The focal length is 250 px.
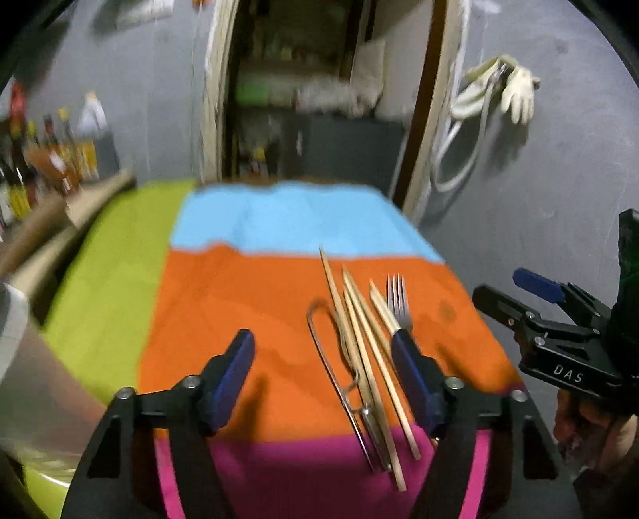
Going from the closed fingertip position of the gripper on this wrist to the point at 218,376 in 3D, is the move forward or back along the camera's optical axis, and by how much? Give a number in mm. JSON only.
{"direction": "back", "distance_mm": 54}

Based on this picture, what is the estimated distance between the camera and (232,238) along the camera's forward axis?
10.30 inches

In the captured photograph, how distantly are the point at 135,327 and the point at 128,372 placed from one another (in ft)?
0.14

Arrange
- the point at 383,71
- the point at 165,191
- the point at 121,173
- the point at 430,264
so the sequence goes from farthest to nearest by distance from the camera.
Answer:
1. the point at 383,71
2. the point at 121,173
3. the point at 165,191
4. the point at 430,264

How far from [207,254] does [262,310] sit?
0.292ft

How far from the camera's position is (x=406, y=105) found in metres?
0.96

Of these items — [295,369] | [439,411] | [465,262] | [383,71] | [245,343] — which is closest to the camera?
[439,411]

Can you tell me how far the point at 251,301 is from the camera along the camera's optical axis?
0.688 ft

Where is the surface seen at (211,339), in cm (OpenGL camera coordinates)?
(-8.6, -5.5, -17.3)

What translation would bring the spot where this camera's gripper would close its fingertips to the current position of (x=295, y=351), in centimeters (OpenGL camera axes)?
(-2.0, -2.8, -5.2)

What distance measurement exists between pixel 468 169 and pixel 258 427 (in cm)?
87.6

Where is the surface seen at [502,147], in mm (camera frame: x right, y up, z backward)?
(572, 386, -544)

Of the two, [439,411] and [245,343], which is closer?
[439,411]

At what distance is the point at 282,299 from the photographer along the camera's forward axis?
0.22m

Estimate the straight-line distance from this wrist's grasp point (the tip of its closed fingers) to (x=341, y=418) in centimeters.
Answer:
7.0

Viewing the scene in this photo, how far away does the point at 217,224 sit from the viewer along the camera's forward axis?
0.28 m

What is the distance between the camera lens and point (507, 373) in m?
0.17

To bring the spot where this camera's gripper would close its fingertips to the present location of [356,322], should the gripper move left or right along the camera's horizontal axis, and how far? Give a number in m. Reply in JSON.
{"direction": "right", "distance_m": 0.031}

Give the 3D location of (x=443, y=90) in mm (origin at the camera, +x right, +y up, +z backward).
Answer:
(410, 598, -578)

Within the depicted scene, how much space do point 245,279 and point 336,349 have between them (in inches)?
4.24

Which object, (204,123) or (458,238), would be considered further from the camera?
(458,238)

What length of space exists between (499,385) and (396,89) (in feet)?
4.60

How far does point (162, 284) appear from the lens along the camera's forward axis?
19.8 cm

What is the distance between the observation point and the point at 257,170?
157.7cm

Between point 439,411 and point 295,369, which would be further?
point 295,369

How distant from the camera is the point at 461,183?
74.7 cm

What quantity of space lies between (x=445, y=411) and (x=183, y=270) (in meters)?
0.24
